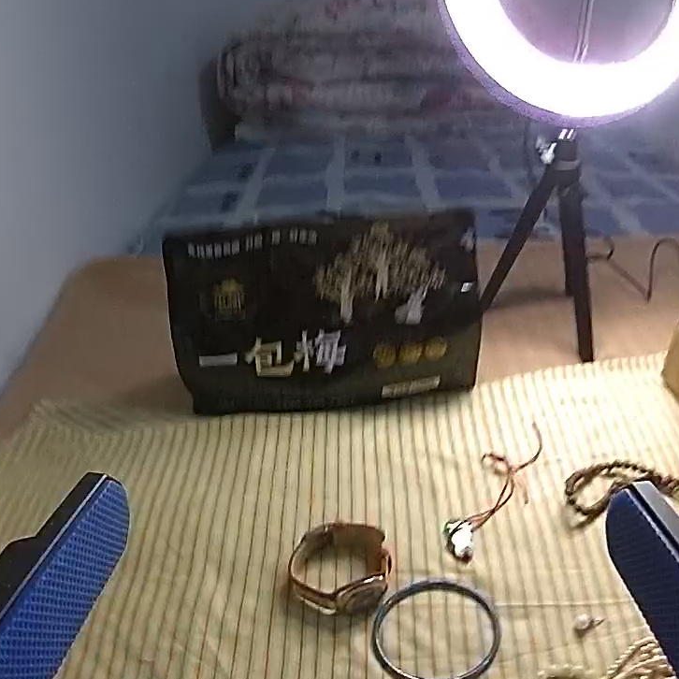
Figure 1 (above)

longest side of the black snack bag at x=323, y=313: 23.3 centimeters
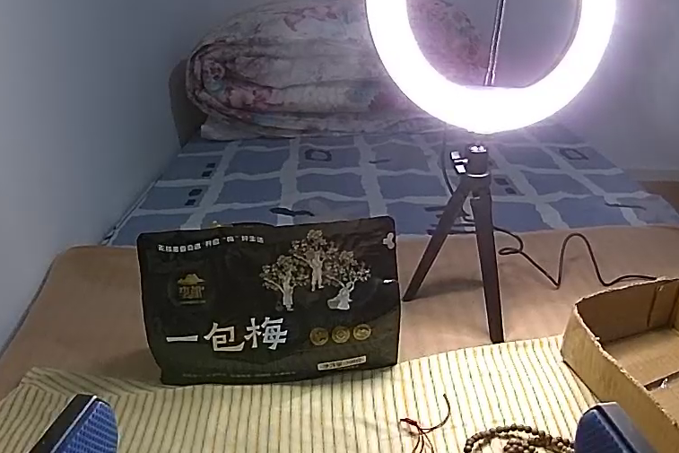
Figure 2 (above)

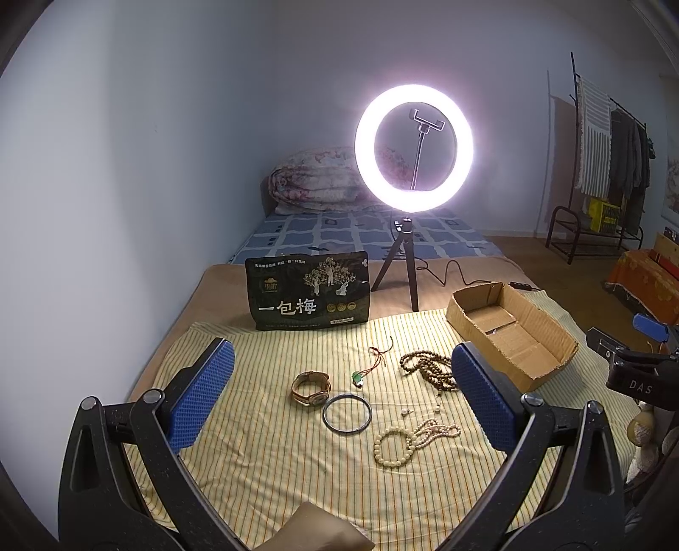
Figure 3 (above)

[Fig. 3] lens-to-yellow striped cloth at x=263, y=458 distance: 26.9 centimeters
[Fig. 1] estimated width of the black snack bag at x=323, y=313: 14.8 centimeters
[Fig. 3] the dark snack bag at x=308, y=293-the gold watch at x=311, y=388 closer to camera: the gold watch
